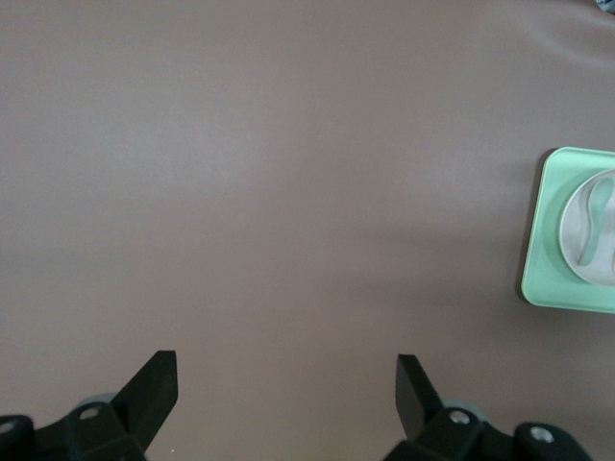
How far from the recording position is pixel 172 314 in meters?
0.616

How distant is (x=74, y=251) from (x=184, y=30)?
0.391 meters

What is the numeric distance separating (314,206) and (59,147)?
413 millimetres

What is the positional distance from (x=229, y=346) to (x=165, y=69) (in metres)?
0.454

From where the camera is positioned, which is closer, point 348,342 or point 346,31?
point 346,31

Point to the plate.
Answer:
(577, 226)

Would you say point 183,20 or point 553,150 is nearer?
point 183,20

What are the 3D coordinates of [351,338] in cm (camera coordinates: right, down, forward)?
(6.9, 17.6, 62.9)

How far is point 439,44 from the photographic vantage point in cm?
57.9

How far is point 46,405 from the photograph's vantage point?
0.627 metres

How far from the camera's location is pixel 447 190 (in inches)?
23.86

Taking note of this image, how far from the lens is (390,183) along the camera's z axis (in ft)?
1.975

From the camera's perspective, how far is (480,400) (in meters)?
0.648

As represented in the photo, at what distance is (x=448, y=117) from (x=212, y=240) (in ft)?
1.400

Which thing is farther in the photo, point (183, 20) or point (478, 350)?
point (478, 350)

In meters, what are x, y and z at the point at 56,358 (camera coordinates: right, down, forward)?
(-0.426, 0.208, 0.618)

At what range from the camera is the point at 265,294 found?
61.6cm

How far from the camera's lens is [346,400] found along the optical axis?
25.24 inches
